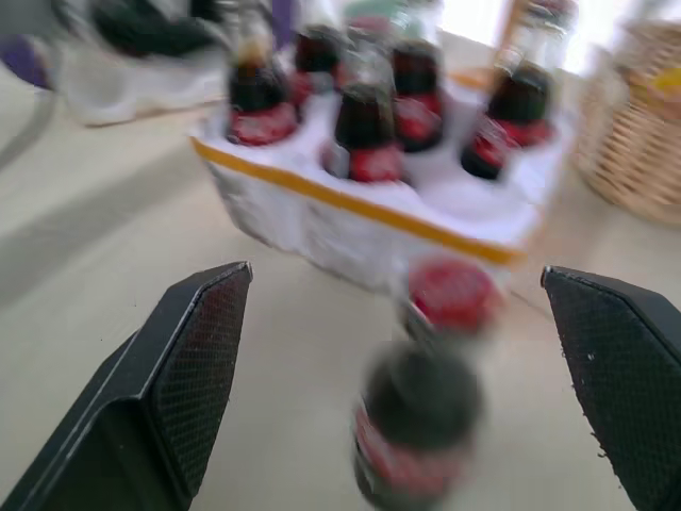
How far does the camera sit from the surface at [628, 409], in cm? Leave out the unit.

7.0

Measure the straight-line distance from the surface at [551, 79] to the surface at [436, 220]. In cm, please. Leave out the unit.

13.8

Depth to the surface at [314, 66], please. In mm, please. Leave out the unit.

340

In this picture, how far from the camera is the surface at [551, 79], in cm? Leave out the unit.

28.3

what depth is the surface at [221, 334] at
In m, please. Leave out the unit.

0.081

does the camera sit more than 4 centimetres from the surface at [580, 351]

yes

